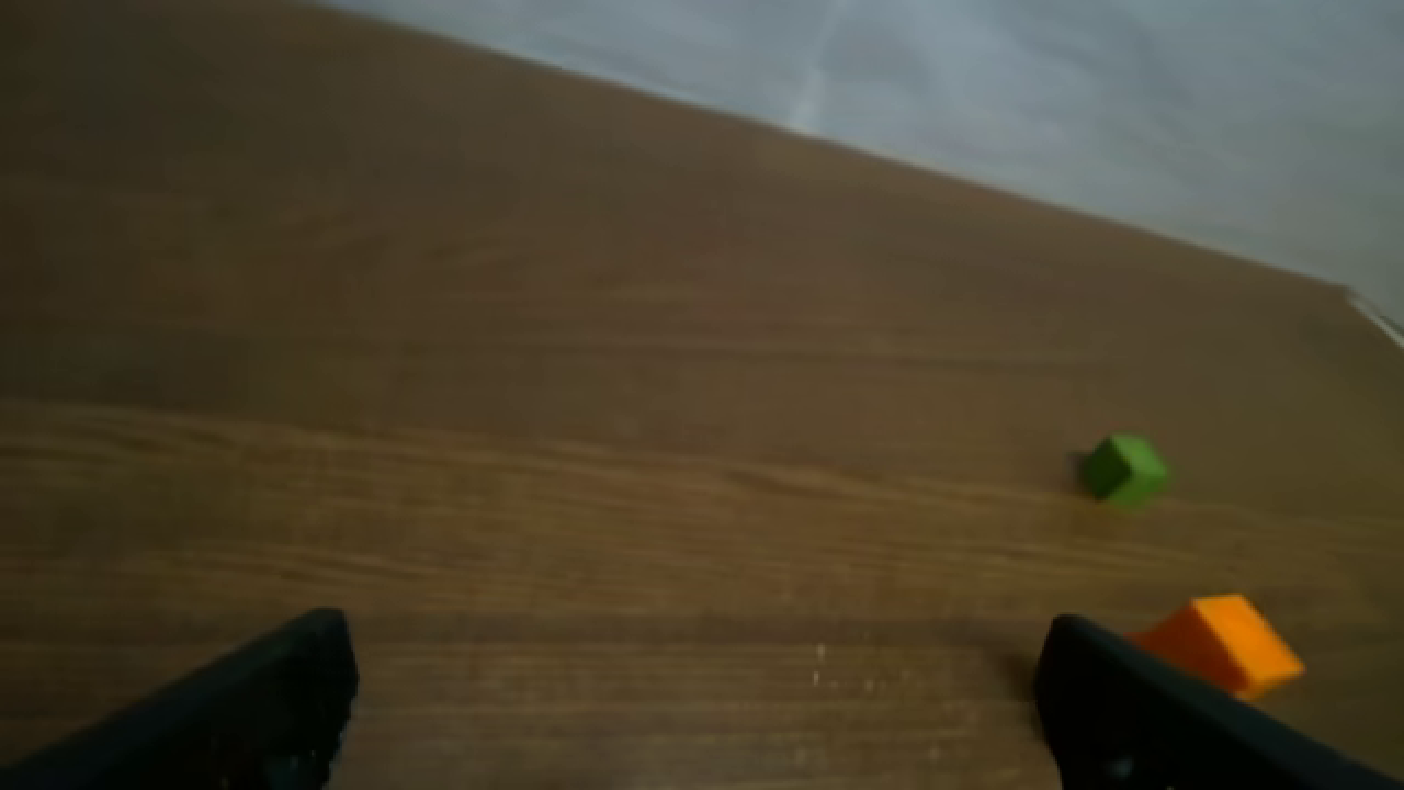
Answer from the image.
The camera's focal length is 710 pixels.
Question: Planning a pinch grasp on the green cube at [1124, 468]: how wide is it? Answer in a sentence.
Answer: The width across the green cube at [1124, 468] works out to 4.0 cm.

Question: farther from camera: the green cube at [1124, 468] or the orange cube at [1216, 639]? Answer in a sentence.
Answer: Between the green cube at [1124, 468] and the orange cube at [1216, 639], the object deeper in the scene is the green cube.

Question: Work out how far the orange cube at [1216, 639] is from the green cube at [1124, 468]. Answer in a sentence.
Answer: Going straight from the orange cube at [1216, 639] to the green cube at [1124, 468] covers 16.5 cm.

